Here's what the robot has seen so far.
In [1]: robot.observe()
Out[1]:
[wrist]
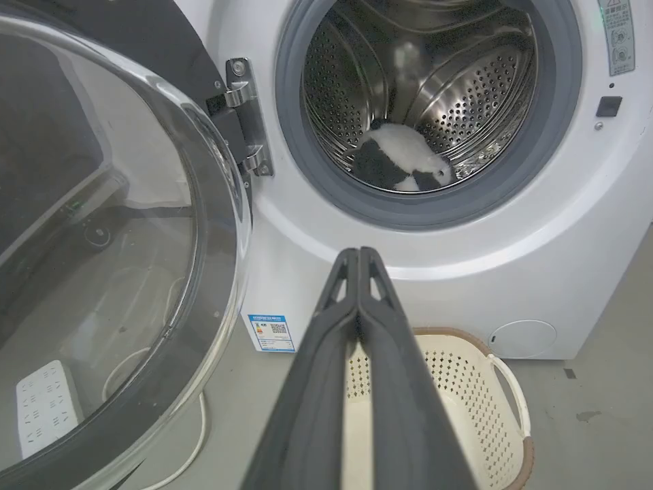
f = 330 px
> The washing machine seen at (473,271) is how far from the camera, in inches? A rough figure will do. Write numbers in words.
nineteen inches
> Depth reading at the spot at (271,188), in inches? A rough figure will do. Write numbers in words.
eighteen inches
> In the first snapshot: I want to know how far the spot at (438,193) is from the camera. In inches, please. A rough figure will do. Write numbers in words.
nineteen inches
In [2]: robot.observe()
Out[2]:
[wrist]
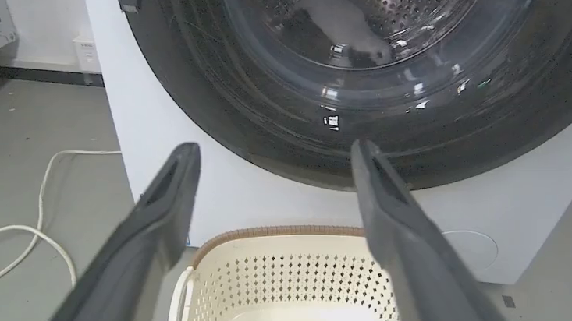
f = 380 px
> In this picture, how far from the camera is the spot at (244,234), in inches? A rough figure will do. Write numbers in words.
twenty-one inches
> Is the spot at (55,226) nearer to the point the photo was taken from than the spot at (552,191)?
no
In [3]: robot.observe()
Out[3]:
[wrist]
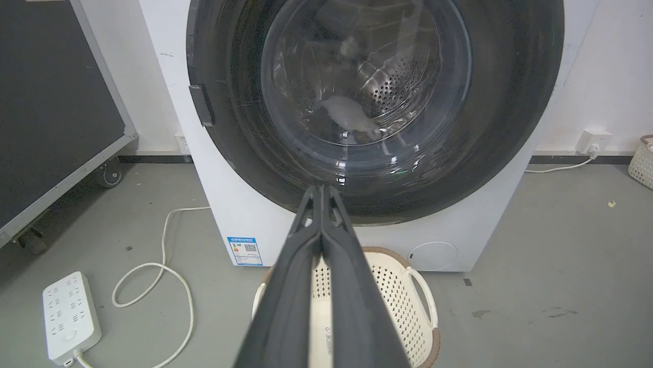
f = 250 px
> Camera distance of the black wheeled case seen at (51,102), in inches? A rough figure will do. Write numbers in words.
twenty-eight inches
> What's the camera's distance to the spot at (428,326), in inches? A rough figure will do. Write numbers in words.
sixteen inches
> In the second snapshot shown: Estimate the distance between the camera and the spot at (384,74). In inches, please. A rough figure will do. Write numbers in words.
eighteen inches
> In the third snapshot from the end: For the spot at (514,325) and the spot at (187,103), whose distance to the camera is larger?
the spot at (514,325)
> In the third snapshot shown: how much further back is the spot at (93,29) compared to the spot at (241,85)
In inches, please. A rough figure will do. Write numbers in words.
eighteen inches
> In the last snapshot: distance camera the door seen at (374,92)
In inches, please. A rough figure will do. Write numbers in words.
sixteen inches
